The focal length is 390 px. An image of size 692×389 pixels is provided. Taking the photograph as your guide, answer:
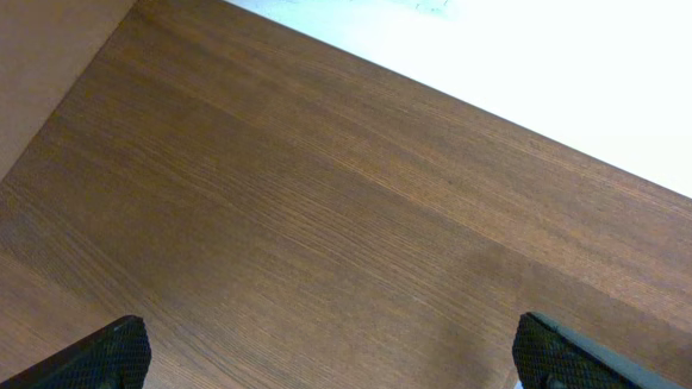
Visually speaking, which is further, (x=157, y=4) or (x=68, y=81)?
(x=157, y=4)

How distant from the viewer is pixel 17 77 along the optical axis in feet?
1.432

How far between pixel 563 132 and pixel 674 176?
128 mm

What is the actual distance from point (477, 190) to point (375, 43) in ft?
0.723

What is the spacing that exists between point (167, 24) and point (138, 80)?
0.092 m

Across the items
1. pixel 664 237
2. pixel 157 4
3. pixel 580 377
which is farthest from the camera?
pixel 157 4

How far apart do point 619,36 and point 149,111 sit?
1.684ft

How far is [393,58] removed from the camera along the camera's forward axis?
1.623 feet

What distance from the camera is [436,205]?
0.459m

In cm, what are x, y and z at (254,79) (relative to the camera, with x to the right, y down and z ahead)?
(-12.1, -15.2, 50.6)

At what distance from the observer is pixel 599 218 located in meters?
0.455

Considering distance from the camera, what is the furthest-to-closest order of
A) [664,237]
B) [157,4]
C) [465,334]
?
1. [157,4]
2. [664,237]
3. [465,334]

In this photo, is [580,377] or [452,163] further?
[452,163]

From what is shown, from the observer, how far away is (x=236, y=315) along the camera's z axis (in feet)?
1.390

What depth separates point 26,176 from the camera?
0.469 meters

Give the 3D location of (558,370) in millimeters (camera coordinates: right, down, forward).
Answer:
(43, 36, 79)

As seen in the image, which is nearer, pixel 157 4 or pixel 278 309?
pixel 278 309

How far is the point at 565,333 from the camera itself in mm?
80

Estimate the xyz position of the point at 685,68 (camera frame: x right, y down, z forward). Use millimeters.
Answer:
(285, -106, 330)

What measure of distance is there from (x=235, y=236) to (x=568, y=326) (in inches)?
15.12

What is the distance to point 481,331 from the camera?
0.420m

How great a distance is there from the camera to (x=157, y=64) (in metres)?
0.512

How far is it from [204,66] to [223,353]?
1.192 ft
